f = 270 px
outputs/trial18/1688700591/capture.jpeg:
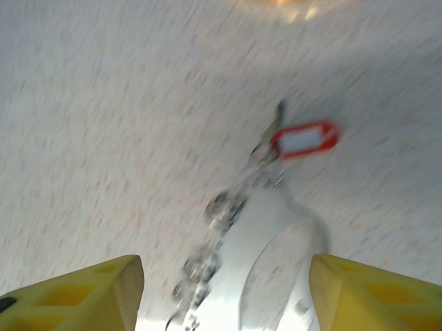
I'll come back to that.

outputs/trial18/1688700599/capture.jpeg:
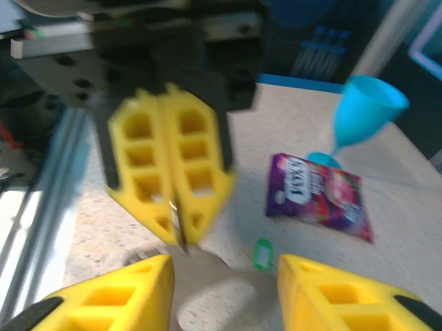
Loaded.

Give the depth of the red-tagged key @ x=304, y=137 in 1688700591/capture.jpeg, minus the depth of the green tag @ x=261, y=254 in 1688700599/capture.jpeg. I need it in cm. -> -14.8 cm
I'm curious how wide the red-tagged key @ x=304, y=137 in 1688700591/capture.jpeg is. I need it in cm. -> 2.4 cm
